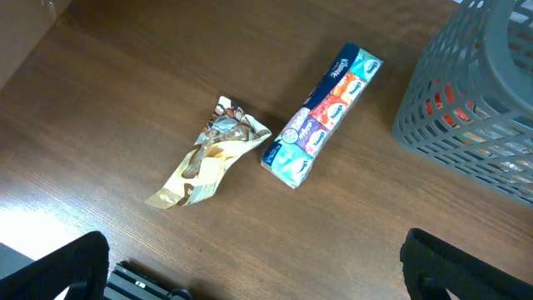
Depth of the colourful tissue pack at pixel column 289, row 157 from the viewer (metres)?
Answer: Approx. 0.419 m
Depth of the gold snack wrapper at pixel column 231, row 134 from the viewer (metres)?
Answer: Approx. 0.432 m
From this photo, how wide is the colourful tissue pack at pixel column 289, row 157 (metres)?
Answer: Approx. 0.068 m
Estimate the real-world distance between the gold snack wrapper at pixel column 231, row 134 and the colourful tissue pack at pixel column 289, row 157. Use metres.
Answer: Approx. 0.098 m
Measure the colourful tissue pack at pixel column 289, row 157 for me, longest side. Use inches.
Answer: Approx. 10.5 in
